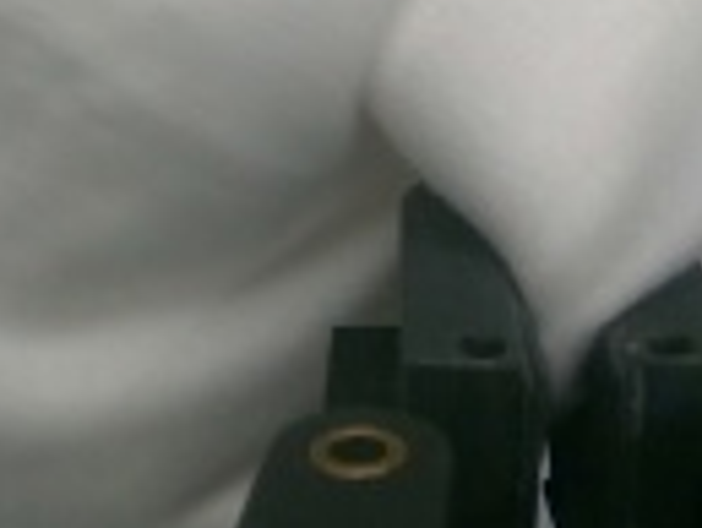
Input: What depth does the camera see point (519, 89) at?
(A) 0.092 m
(B) 0.051 m
Output: A
Input: What depth does the camera see point (193, 73) at?
(A) 0.094 m
(B) 0.191 m
Output: A
Input: What depth does the camera see point (78, 176) at?
(A) 0.016 m
(B) 0.054 m
(C) 0.098 m
(D) 0.030 m
Output: C
Input: What depth does the camera see point (644, 356) at?
(A) 0.078 m
(B) 0.017 m
(C) 0.036 m
Output: A
